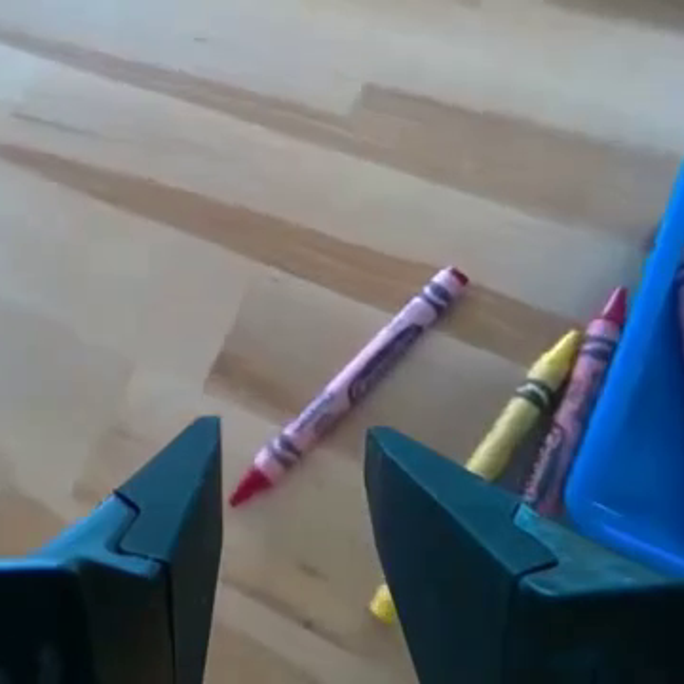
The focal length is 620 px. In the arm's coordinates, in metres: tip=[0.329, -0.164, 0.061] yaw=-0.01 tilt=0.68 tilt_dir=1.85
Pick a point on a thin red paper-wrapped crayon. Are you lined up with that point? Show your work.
Thin red paper-wrapped crayon: at (354, 384)
Where the gripper would land if lowered straight down: (344, 474)
Error right in the picture ~ 0.005 m
Error up in the picture ~ 0.025 m
Picture right, in the arm's axes = (cos(yaw), sin(yaw)) = (cos(-0.01), sin(-0.01)) = (1.000, -0.010)
Picture up, in the arm's axes = (-sin(yaw), cos(yaw)) = (0.010, 1.000)
Move = error right * picture right + error up * picture up = 0.005 * (1.000, -0.010) + 0.025 * (0.010, 1.000) = (0.005, 0.025) m
Target = tip + move = (0.329, -0.164) + (0.005, 0.025) = (0.334, -0.139) m
Length of the move = sqrt(0.005**2 + 0.025**2) = 0.025 m
Lined up (within 0.02 m)? 0.025 >= 0.02, so no
